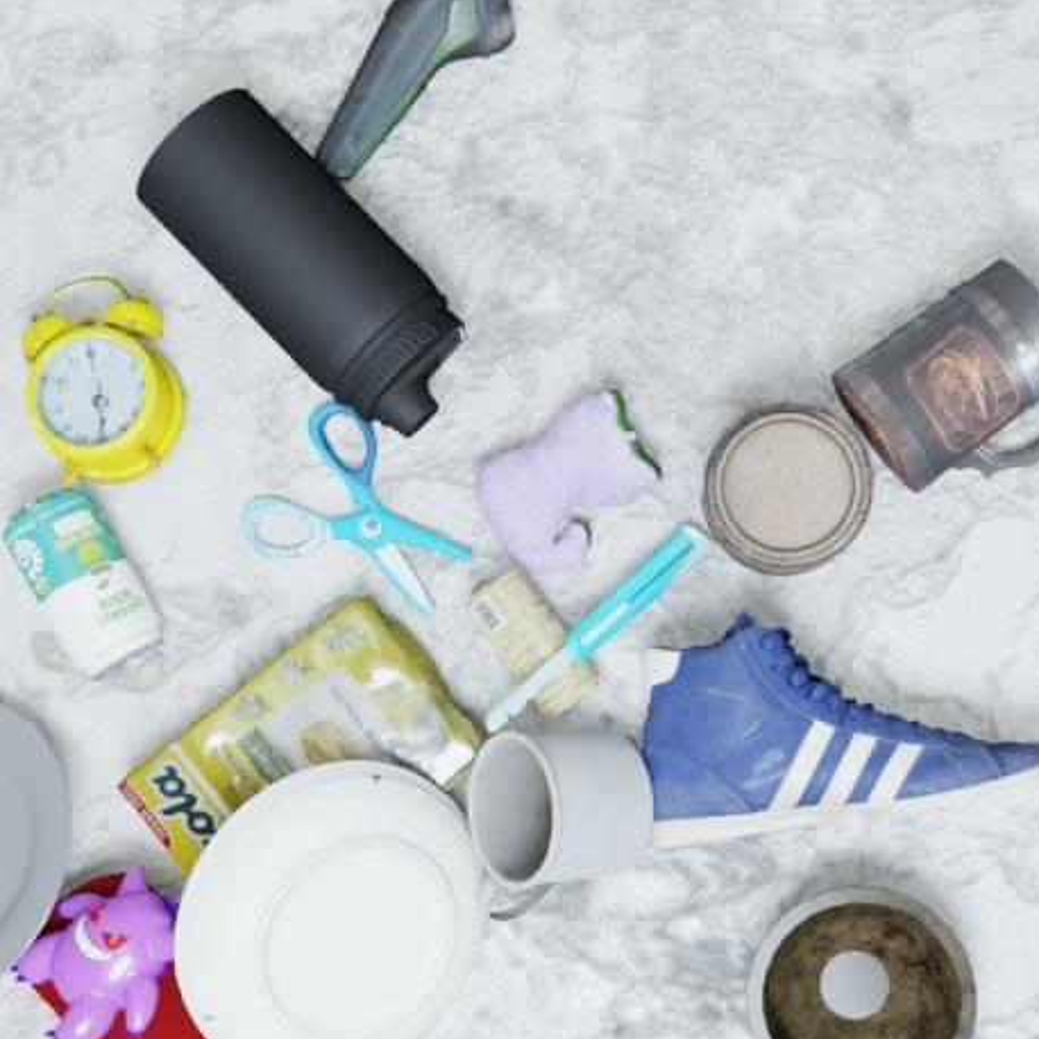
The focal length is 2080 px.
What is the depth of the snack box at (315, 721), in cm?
116.0
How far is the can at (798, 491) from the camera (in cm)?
112.2
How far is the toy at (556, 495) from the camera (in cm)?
115.3
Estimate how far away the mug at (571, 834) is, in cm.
112.5
